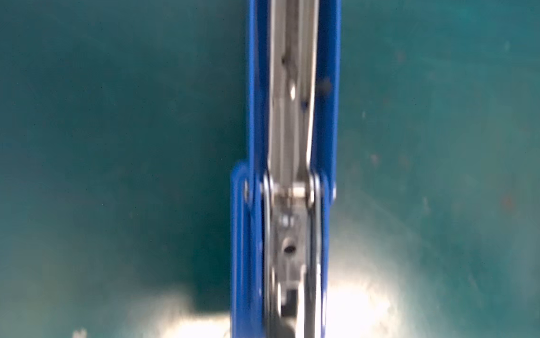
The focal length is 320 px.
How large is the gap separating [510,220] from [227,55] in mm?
118

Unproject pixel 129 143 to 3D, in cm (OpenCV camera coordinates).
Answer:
(-4.9, -0.8, 10.7)

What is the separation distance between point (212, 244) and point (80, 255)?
48 mm

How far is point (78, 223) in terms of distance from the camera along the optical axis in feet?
0.353

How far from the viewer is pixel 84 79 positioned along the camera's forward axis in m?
0.103

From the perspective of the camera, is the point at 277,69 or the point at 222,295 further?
the point at 222,295

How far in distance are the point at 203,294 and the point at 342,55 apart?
9.3 cm

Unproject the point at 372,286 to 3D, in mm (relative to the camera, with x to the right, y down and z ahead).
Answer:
(38, 42, 122)

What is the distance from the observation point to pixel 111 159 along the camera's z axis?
0.351ft

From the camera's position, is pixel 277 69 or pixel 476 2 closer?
pixel 277 69

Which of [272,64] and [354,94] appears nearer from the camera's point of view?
[272,64]

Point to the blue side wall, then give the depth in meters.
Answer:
[247,264], 0.099 meters

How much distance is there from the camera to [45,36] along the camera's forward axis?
10.1 cm

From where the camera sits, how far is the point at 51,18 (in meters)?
0.100

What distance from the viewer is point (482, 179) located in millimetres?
122

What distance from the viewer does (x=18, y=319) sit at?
109 mm

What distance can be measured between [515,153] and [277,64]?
94mm

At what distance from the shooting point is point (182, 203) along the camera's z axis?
11.1 cm
